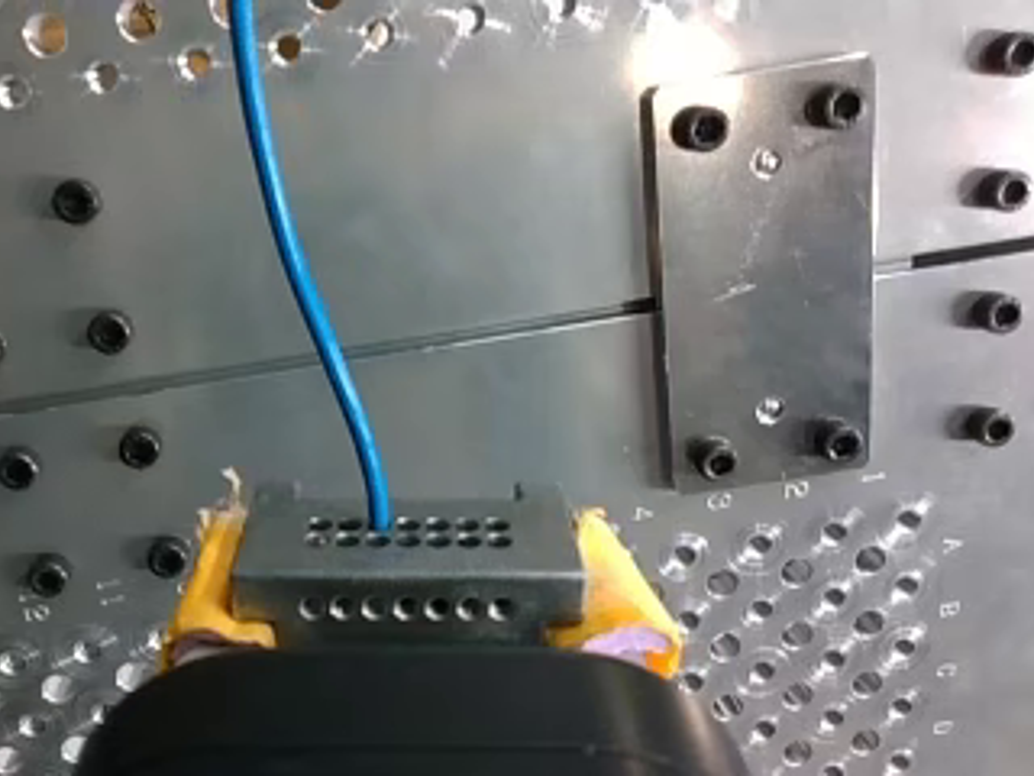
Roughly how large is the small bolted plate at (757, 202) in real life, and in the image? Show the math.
Physical size ≈ 9.8 cm
Edges: (758, 74), (779, 480)
Size in pixels = √((779 - 758)² + (480 - 74)²) = 407 px
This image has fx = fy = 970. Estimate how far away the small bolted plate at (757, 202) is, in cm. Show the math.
Depth = focal length × physical size / size in pixels = 970 × 9.8 / 407 = 23.4 cm
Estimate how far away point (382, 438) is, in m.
0.243
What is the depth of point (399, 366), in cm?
23.6
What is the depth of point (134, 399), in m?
0.236
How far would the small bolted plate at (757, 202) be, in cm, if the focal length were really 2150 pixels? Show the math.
Depth = focal length × physical size / size in pixels = 2150 × 9.8 / 407 = 51.8 cm
